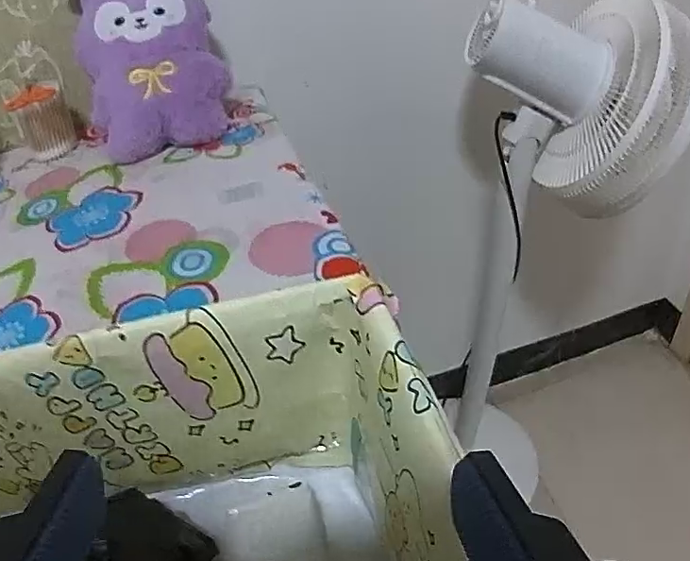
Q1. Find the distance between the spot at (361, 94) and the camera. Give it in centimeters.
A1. About 71.6 centimeters.

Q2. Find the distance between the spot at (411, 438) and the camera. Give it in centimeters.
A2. About 15.2 centimeters.

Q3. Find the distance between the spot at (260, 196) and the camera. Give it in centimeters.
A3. About 43.9 centimeters.

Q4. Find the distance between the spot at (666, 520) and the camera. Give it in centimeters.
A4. About 91.0 centimeters.

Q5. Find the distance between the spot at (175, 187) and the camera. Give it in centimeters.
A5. About 46.5 centimeters.

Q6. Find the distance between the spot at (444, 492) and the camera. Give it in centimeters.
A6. About 13.4 centimeters.

